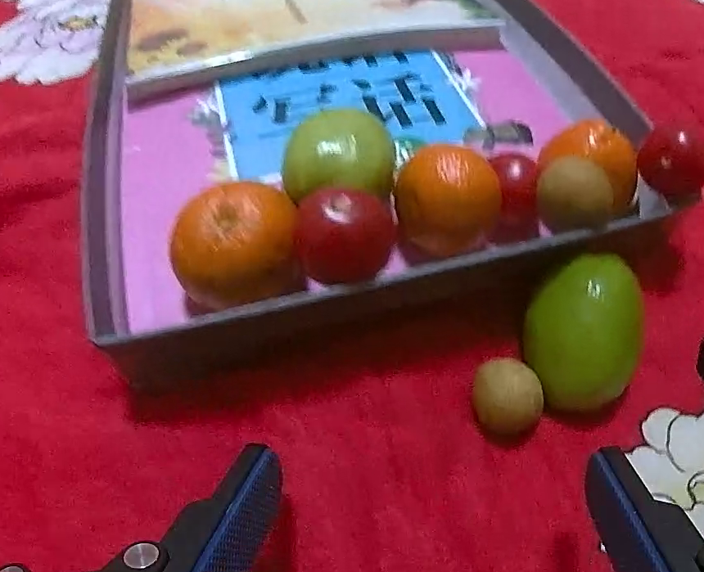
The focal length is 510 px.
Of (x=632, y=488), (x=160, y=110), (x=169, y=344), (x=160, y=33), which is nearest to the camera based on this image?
(x=632, y=488)

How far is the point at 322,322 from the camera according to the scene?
14.6cm

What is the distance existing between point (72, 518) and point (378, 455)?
9.8cm

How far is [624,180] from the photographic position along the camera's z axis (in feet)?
0.541

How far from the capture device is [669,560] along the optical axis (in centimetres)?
6.2

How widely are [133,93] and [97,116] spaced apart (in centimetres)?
4.1

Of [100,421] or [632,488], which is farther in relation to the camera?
[100,421]

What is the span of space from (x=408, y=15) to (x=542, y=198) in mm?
156

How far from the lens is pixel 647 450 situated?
0.482 ft

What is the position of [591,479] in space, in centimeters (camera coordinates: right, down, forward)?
(5.4, 4.4, 10.1)

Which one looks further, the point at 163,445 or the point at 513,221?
the point at 513,221

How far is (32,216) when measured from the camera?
0.186 m

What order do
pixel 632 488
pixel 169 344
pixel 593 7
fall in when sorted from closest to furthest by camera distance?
pixel 632 488
pixel 169 344
pixel 593 7

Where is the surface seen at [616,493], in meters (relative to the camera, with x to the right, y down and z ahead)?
(0.052, 0.042, 0.085)

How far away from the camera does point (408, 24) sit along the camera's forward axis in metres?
0.242

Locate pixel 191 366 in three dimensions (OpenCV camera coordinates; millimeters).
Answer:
(-49, 23, 145)

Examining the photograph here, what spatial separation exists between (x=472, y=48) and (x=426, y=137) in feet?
0.288

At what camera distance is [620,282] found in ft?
0.481

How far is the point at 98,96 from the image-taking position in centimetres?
18.3

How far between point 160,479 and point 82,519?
29mm

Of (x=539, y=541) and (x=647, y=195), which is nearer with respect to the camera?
(x=539, y=541)

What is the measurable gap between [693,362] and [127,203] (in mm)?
233

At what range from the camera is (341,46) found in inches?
9.26
